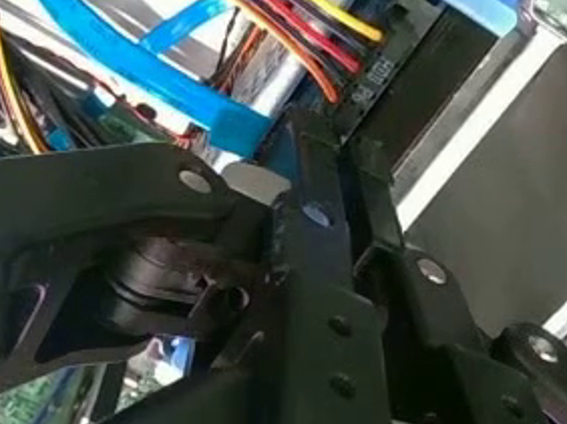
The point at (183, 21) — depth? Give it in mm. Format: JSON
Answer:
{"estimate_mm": 246}
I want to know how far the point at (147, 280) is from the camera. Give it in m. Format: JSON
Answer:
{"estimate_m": 0.107}
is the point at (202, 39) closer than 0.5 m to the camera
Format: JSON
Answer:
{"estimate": true}
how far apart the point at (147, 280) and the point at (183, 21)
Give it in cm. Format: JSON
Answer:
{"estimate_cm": 15.6}
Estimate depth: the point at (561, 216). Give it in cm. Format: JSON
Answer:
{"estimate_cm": 22.8}
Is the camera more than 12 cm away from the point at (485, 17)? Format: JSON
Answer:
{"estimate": true}
